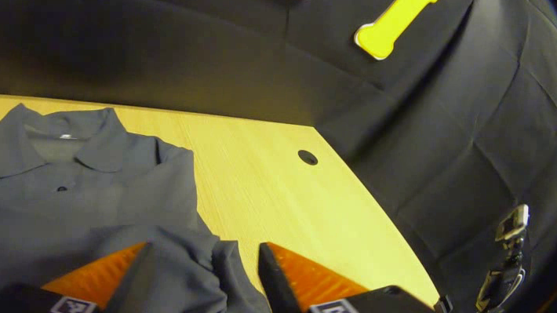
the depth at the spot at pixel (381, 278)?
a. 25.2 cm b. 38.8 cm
b
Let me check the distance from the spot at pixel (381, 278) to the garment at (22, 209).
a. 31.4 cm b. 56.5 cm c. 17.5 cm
b
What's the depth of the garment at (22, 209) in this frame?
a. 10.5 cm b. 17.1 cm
b
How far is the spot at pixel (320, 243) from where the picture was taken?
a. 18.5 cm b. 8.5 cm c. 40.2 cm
c
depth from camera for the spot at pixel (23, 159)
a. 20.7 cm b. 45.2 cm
a
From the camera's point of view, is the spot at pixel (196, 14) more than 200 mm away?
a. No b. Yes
b
